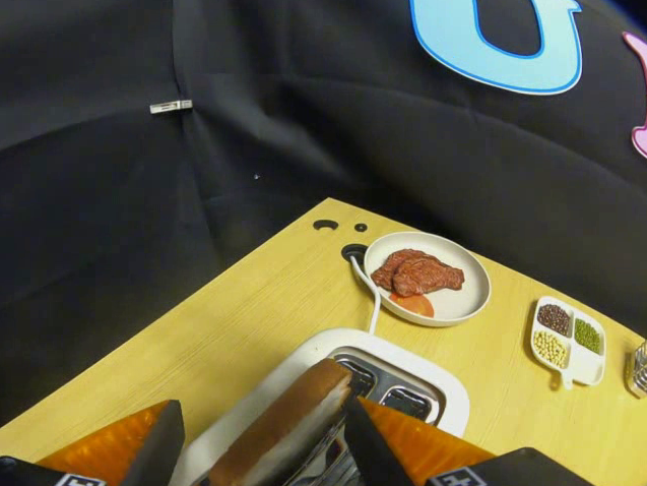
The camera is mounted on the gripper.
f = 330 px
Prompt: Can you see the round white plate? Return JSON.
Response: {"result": true}

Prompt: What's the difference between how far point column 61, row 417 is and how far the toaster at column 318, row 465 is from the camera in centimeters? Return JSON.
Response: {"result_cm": 11.8}

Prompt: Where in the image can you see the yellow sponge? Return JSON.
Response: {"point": null}

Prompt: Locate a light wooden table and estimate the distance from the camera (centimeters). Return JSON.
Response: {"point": [218, 332], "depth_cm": 40.2}

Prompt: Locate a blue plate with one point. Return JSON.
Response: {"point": null}

